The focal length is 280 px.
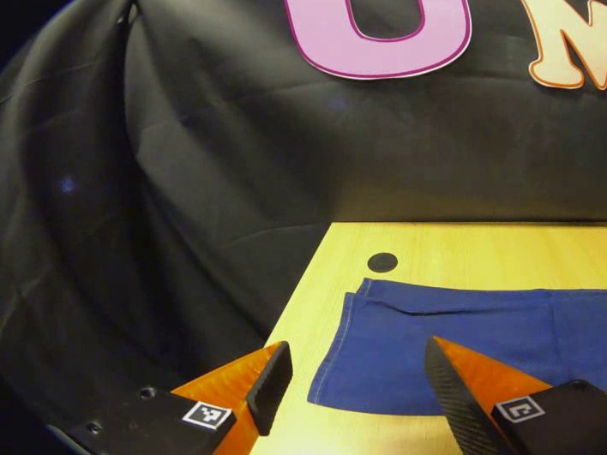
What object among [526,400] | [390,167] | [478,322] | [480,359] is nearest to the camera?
[526,400]

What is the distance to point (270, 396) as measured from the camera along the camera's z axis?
0.104 meters

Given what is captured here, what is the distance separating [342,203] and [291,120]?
0.220m

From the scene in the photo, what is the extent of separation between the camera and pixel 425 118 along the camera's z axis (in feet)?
1.263

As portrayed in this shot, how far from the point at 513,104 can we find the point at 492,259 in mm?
313

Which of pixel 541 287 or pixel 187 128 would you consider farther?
pixel 187 128

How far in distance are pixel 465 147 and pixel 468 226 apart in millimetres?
194

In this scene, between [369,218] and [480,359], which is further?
[369,218]

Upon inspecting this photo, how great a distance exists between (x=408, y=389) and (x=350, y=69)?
1.686ft

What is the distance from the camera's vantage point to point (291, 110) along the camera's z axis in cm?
44.9

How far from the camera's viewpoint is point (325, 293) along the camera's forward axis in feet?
1.475

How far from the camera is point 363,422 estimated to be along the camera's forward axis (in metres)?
0.237

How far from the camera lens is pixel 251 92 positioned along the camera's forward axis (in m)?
0.437

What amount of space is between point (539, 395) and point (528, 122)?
477 millimetres

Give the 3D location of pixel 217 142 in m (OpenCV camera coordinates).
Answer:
(-0.184, -0.196, 0.527)

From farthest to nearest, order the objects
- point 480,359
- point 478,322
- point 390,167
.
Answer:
point 390,167 → point 478,322 → point 480,359

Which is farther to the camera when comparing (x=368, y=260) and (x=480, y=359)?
(x=368, y=260)

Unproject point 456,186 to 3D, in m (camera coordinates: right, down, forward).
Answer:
(0.282, -0.090, 0.449)

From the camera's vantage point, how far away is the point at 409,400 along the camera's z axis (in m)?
0.242

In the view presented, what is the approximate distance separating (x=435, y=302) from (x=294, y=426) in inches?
11.07

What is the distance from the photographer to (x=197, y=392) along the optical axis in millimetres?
86

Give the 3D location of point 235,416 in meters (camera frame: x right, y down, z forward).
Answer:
(-0.028, 0.072, 0.071)

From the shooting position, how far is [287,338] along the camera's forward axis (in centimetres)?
38.8
